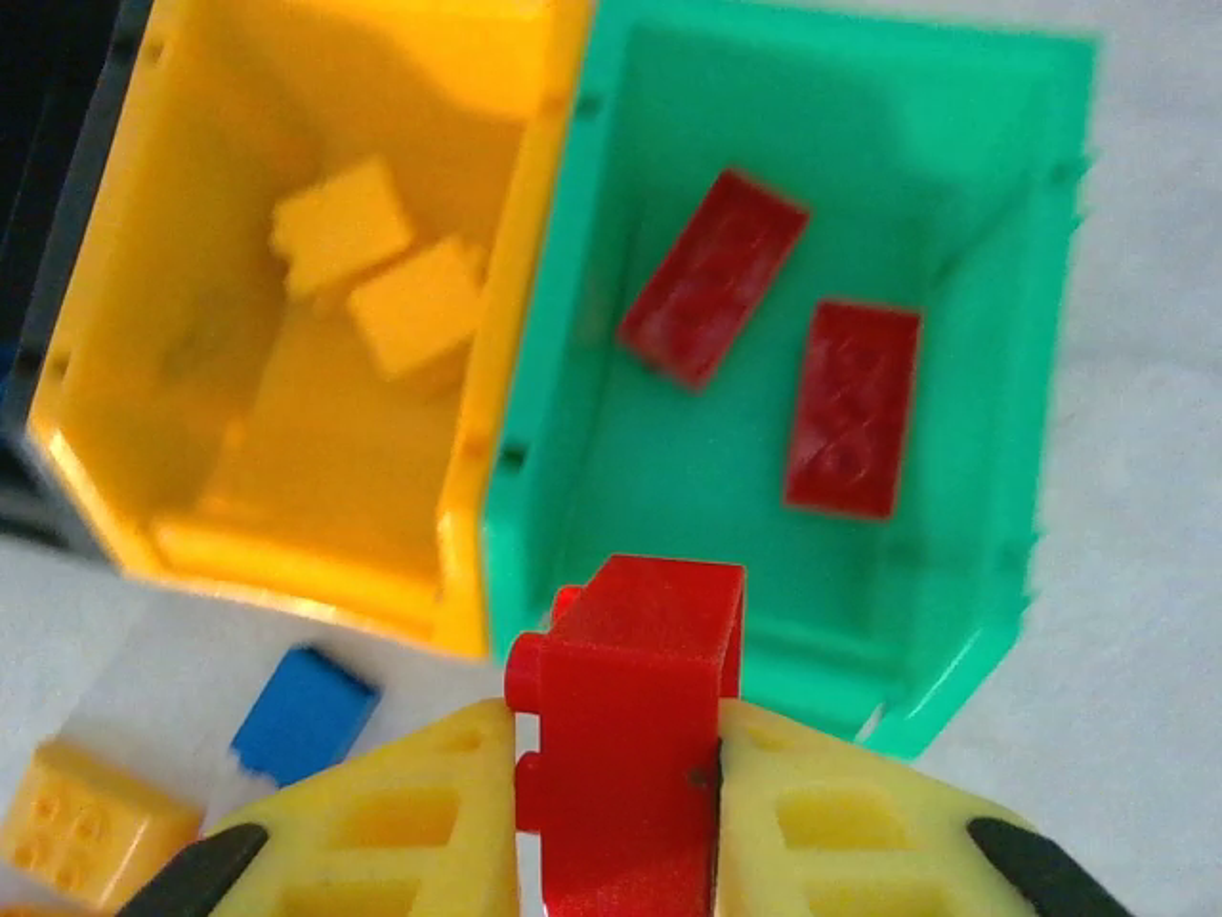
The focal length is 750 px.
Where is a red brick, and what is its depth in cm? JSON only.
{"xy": [642, 650], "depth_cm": 7.6}
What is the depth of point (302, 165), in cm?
25.8
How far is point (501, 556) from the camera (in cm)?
18.1
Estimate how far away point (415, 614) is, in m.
0.213
